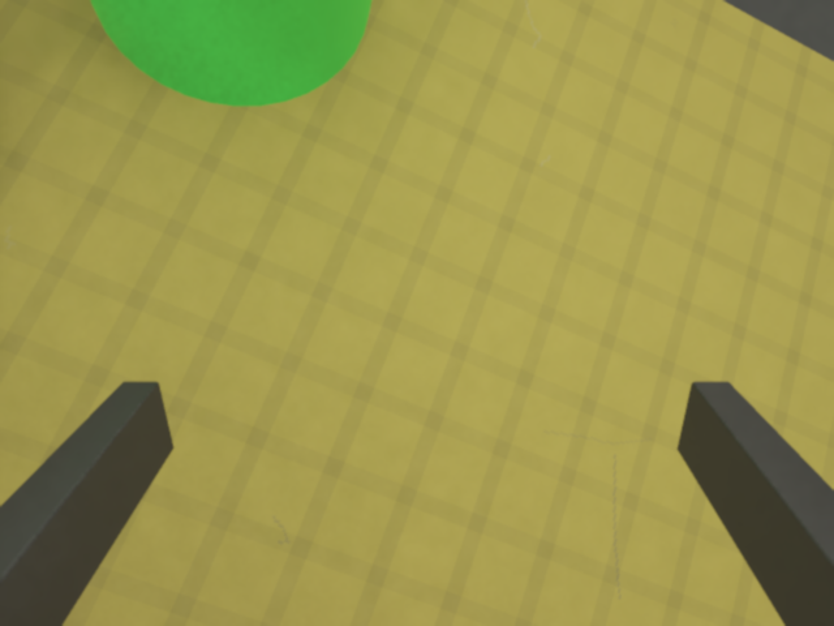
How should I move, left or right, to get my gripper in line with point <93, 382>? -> Confirmed: left.
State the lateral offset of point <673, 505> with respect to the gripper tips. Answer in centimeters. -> 7.9 centimeters to the right.
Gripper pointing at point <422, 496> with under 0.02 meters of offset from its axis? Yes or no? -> No.
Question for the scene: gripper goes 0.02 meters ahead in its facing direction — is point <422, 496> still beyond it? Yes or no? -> Yes.
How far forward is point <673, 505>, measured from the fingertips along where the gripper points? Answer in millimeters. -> Estimated 55 millimeters.
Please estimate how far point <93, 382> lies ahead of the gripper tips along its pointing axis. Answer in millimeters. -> 43 millimeters or so.
